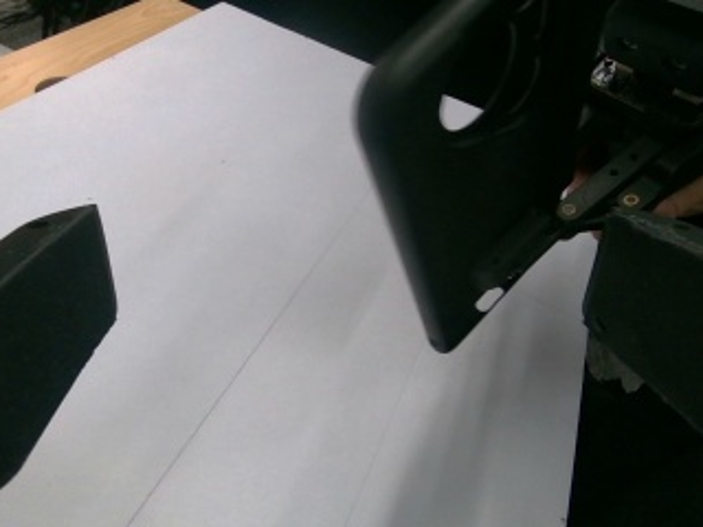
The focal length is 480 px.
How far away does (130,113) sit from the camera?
417 mm

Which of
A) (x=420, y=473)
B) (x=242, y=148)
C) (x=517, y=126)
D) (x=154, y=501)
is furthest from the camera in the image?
(x=242, y=148)

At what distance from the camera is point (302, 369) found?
29.3 centimetres

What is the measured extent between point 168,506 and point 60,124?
0.328 metres

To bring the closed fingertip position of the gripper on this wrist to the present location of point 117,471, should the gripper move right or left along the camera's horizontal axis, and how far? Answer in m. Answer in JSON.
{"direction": "left", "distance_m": 0.115}

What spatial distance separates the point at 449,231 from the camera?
16.4 cm

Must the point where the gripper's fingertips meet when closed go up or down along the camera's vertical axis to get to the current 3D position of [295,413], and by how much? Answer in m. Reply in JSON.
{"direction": "down", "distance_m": 0.092}

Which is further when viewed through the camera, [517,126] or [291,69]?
[291,69]

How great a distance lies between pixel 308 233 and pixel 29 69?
13.93 inches

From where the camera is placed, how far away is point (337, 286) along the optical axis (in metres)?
0.342

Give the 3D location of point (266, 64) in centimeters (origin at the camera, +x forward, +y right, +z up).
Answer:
(52.1, -9.4, 22.0)

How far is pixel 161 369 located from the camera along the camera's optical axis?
27.1cm

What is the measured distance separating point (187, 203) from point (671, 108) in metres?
0.302

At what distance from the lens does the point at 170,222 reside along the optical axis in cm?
34.4

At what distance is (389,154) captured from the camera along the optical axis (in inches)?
4.87

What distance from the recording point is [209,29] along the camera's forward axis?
0.547m

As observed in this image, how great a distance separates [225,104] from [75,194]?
0.573 feet

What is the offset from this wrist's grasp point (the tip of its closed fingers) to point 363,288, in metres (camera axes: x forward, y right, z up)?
(0.239, 0.011, -0.023)

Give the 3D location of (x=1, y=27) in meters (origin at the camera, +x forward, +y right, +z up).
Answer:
(1.618, -1.260, 0.850)

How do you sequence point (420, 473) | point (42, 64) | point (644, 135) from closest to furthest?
1. point (644, 135)
2. point (420, 473)
3. point (42, 64)

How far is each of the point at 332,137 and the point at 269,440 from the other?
29.7 cm

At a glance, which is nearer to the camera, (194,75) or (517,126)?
(517,126)

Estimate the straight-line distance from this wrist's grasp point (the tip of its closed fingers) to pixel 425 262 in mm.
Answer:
62

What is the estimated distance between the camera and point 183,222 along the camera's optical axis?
34.7cm

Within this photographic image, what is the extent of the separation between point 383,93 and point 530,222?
11.0cm

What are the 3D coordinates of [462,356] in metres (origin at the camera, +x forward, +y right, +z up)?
(0.329, 0.074, -0.063)

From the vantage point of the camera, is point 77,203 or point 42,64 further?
point 42,64
